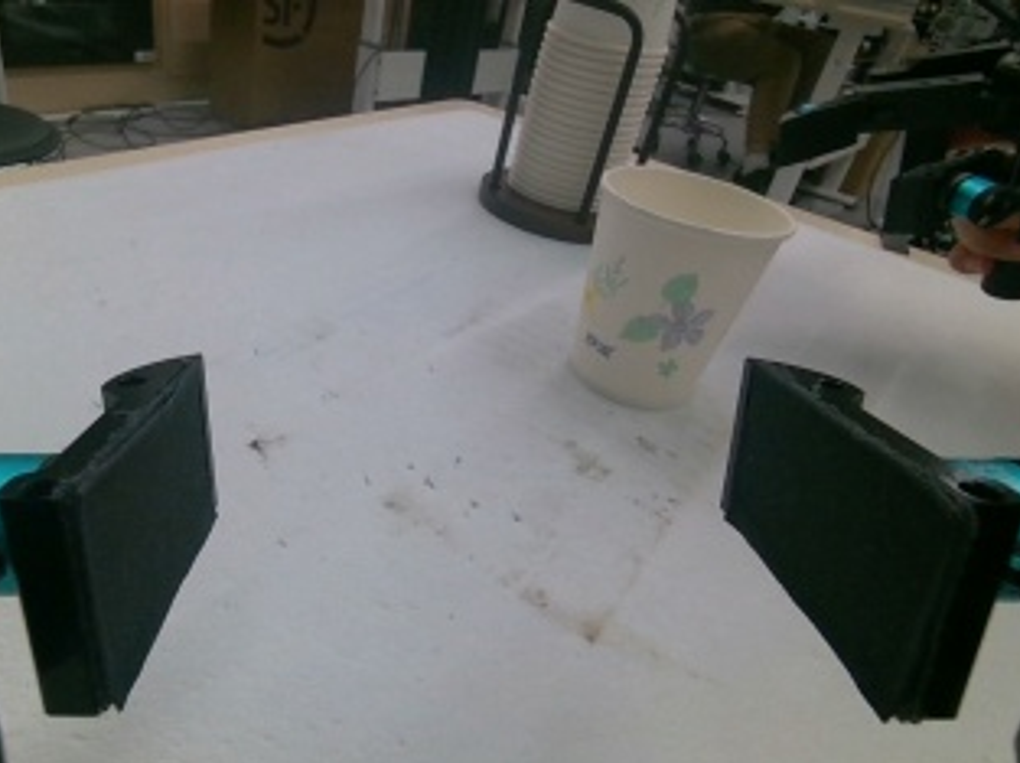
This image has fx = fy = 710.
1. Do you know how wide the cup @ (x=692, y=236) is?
~0.2 ft.
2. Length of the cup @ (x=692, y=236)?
~0.3 ft.
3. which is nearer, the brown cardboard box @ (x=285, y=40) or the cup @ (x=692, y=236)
The cup.
